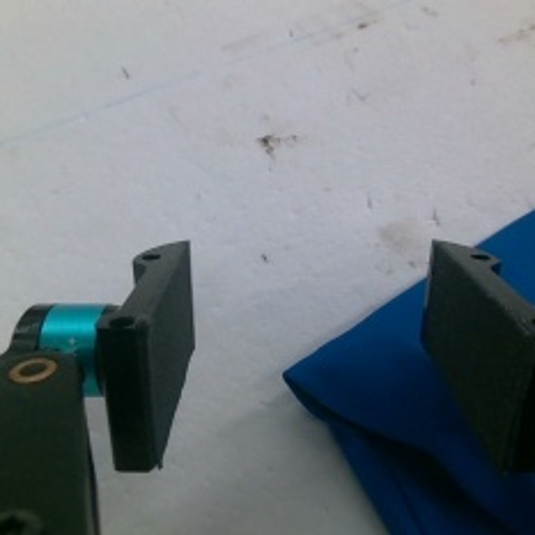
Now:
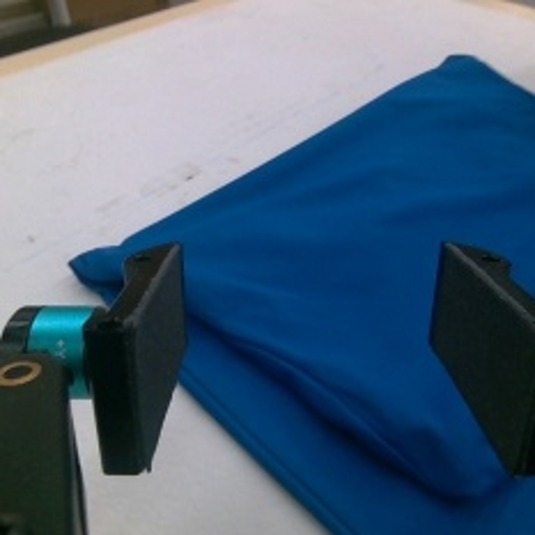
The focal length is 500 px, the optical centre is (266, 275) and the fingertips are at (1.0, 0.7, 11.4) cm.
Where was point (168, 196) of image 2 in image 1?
[329, 47]
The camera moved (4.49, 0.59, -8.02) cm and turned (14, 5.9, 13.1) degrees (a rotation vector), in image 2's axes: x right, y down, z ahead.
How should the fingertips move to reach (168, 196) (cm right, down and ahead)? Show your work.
In image 1: (329, 47)
Lens distortion: small
Corrected for the turn = (329, 47) rotated by (-14, -5.9, -13.1) degrees = (239, 180)
Parallax in x = 239 - 168 = 71 px
Pixels from centre = 239 - 266 = -27 px
Depth = (focal length × move right - pixels from centre × move ahead) / parallax = (500 × 4.49 - (-27) × (-8.02)) / 71 = (2245 - 216.54) / 71 = 2028.46 / 71 = 28.6 cm
Right of the camera = (x - centre x) × depth / focal length = (168 - 266) × 28.6 / 500 = -5.6 cm
Down from the camera = (y - centre y) × depth / focal length = (196 - 275) × 28.6 / 500 = -4.5 cm
From the fingertips = (right, down, depth) - fingertips = (-5.6, -4.5, 28.6) - (1.0, 0.7, 11.4) = (-6.6, -5.2, 17.2) cm
Between the fingers? no
